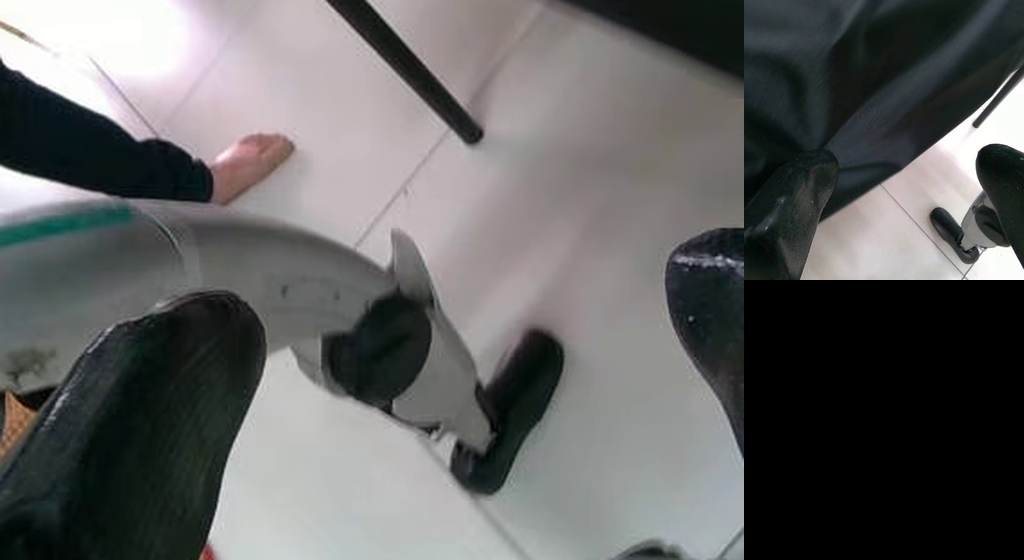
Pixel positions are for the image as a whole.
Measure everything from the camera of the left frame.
> Who's closer to the camera, the tiled floor at column 617, row 171 or the point at column 736, row 544?
The point at column 736, row 544.
> How far is the dark table leg at column 344, row 0 from where the picture was taken? [millimeters]
Approximately 707 mm.
> How far off is the point at column 675, row 278 from whoever took this picture? [millimeters]
Approximately 104 mm.
> Would the point at column 180, row 173 be farther from the viewpoint than the point at column 446, row 153?
Yes.
> What's the z-distance of the point at column 157, row 536 from the camera? [millimeters]
Approximately 73 mm.
